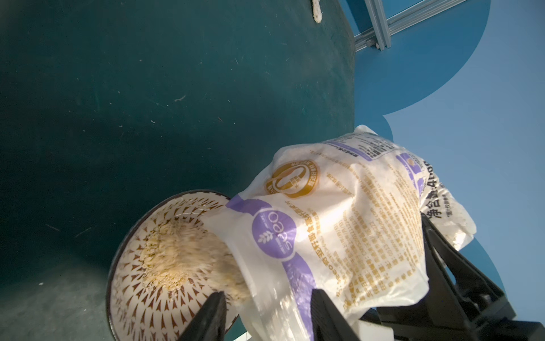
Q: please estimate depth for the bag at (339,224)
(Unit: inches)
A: It's 4.3 in away.
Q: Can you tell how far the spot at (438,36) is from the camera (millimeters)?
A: Its depth is about 529 mm.
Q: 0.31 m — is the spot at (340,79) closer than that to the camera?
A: no
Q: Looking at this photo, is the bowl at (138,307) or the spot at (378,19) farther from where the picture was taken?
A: The spot at (378,19).
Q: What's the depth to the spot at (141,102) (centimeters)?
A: The depth is 16.0 cm.
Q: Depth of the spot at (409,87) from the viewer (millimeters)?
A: 569 mm.
